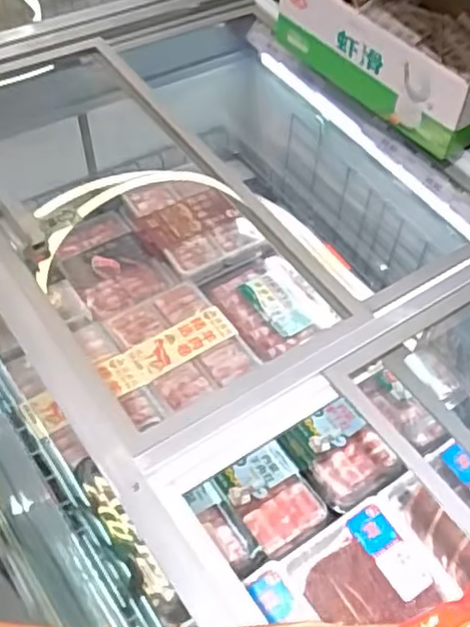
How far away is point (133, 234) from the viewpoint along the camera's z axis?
49.22 inches

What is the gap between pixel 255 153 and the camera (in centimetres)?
134.4

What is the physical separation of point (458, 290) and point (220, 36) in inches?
27.08

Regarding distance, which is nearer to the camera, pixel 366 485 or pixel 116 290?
pixel 366 485

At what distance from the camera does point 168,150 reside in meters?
1.275

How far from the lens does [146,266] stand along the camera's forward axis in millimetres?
1210

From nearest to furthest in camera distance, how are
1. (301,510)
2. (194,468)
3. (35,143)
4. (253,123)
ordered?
(194,468) → (301,510) → (35,143) → (253,123)

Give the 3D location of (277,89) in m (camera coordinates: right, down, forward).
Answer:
(0.079, -0.403, 1.234)

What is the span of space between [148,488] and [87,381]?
5.99 inches

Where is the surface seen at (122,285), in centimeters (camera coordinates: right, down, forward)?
(-19.4, -4.6, 118.6)

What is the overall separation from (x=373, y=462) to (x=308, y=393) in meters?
0.281

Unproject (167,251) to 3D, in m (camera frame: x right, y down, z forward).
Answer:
(-0.115, -0.105, 1.179)

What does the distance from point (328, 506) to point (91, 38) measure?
32.45 inches

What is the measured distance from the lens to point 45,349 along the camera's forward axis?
0.745m

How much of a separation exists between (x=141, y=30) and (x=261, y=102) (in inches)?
9.68

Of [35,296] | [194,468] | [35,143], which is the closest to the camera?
[194,468]

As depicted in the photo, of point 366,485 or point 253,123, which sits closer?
point 366,485

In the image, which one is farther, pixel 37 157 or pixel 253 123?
pixel 253 123

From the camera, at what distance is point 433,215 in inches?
40.67

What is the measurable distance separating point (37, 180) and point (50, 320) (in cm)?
49.7

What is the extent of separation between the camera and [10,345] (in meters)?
1.034

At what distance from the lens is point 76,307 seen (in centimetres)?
110.7

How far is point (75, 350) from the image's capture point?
0.757 metres
